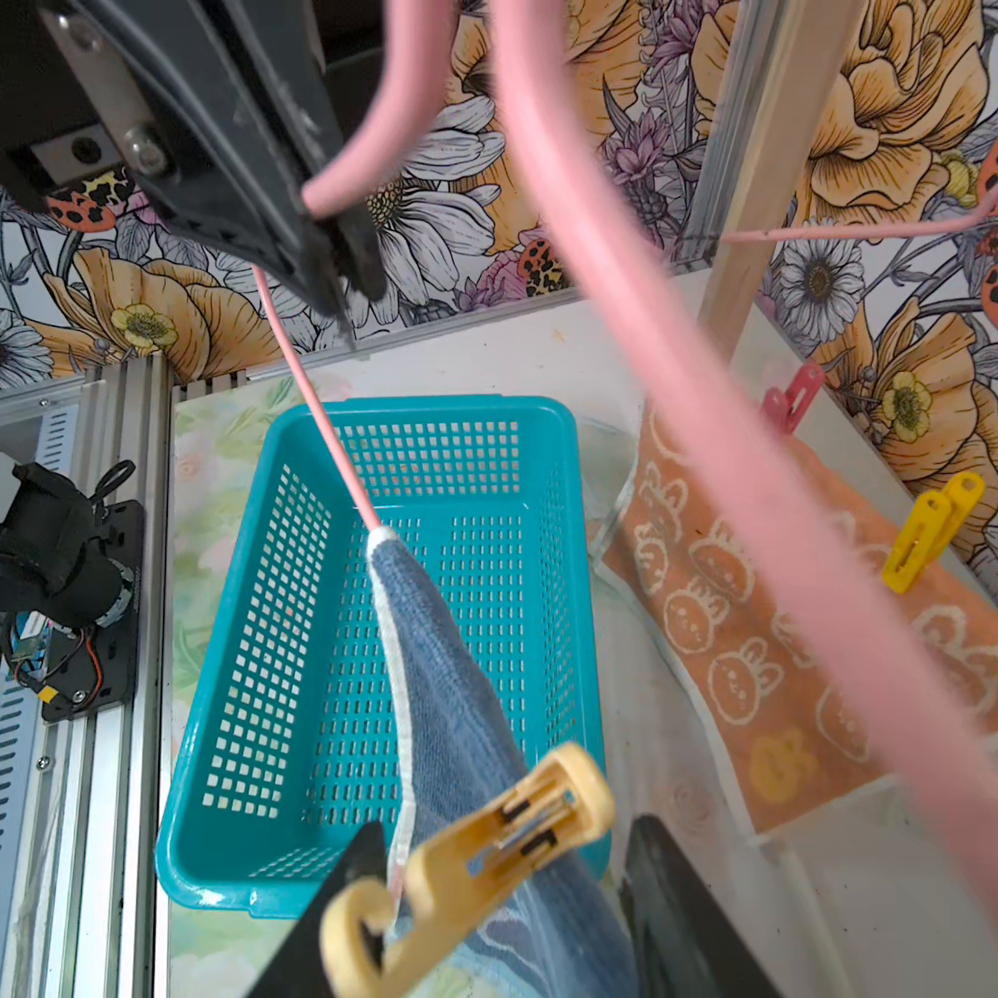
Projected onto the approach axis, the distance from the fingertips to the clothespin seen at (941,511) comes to 14.3 cm.
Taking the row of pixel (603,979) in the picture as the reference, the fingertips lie above it.
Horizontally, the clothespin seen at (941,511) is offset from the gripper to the right.
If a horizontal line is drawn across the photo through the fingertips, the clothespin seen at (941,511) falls above it.
